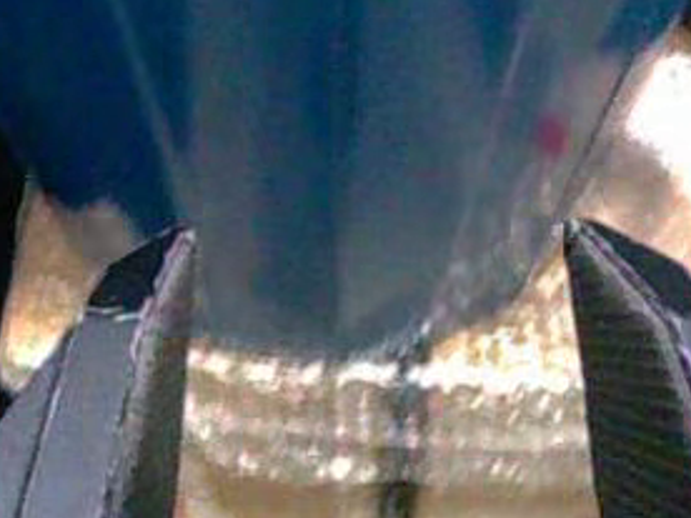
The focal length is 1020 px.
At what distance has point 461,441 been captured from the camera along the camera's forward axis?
0.456 metres

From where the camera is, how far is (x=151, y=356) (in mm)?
88

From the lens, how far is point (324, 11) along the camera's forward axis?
218 mm

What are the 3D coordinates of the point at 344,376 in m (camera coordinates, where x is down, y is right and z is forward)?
(0.047, -0.001, 0.419)

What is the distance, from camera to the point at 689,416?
0.275 feet

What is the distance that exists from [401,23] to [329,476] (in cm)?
30.9

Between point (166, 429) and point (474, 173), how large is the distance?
0.219 m

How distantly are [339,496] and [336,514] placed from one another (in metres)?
0.034

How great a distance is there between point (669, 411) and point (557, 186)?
26.1 centimetres

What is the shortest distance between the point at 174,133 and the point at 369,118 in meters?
0.056

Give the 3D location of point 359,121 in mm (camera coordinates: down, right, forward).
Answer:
(-35, 3, 263)

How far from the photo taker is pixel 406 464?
47.8cm

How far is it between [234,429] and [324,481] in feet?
0.205

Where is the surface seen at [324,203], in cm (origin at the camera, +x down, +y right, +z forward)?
(-1.7, -0.7, 30.8)

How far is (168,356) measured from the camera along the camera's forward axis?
0.097 meters

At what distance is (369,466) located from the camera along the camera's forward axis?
0.478 metres

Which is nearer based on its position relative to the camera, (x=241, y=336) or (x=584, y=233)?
(x=584, y=233)

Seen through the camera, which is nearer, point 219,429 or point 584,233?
point 584,233

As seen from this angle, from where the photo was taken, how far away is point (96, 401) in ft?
0.266

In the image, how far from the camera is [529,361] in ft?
1.332
